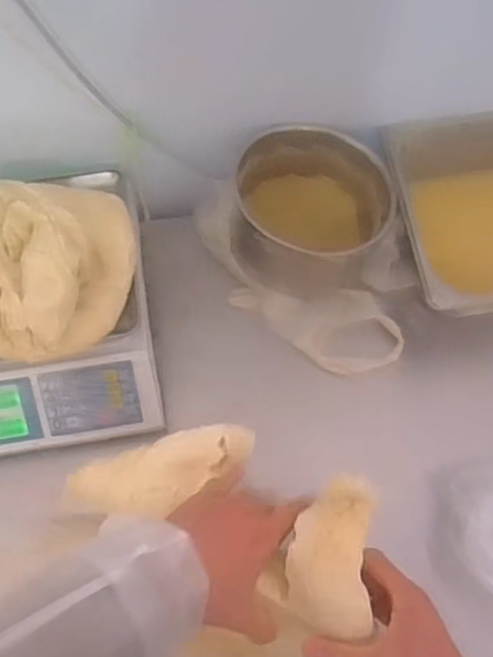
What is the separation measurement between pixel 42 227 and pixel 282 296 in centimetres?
30.9

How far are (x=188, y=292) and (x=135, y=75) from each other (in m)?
0.277

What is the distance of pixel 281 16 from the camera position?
2.761ft

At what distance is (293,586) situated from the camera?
512 mm

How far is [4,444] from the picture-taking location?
0.740 metres

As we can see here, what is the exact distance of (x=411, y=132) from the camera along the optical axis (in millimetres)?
857

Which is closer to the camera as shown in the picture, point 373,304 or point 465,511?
point 465,511

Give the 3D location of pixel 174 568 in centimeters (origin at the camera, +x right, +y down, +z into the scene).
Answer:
(-5.0, 16.6, 43.3)

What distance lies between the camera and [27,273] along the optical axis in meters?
0.631

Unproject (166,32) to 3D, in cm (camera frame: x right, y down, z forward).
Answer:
(-9.7, -35.7, 78.5)

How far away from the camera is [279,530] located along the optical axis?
0.532m

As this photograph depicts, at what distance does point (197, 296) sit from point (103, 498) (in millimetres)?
344

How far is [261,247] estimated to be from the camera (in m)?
0.760

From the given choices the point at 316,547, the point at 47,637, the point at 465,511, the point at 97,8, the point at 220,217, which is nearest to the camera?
the point at 47,637

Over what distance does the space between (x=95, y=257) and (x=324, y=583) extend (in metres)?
0.416

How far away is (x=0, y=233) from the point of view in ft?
2.143

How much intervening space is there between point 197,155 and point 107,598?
2.031 feet

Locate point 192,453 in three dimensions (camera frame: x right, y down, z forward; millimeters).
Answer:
(-50, 116, 586)

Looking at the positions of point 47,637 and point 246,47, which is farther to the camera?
point 246,47

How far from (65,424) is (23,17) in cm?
41.9

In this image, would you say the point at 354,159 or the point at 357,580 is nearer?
the point at 357,580

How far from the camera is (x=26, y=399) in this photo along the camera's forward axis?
0.726 metres

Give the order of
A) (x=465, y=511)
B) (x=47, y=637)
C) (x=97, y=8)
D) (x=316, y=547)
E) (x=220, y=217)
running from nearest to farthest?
(x=47, y=637), (x=316, y=547), (x=465, y=511), (x=97, y=8), (x=220, y=217)
